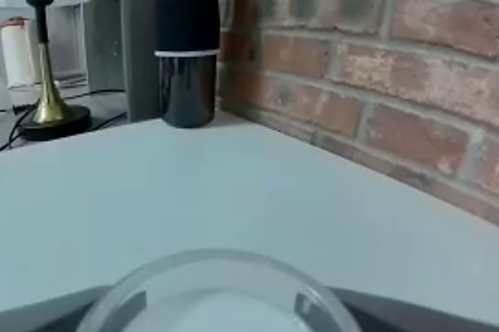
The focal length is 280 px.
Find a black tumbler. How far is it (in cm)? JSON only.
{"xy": [188, 2], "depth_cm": 32.3}
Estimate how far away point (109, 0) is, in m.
0.60
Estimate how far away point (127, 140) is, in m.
0.35
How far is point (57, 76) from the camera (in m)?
1.04
